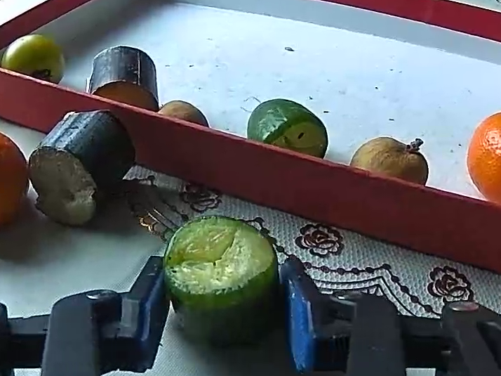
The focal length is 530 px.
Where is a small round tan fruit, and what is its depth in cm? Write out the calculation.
Position in the image: (386, 156)
Opposite edges: (359, 147), (427, 163)
Size in the image = sqrt((427 - 359)^2 + (163 - 147)^2) = 70 px
Physical size: about 2.8 cm
Depth = focal length * physical size / size in the image = 530 * 2.8 / 70 = 21.2 cm
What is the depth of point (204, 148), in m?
0.20
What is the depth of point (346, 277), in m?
0.18
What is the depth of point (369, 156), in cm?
19.9
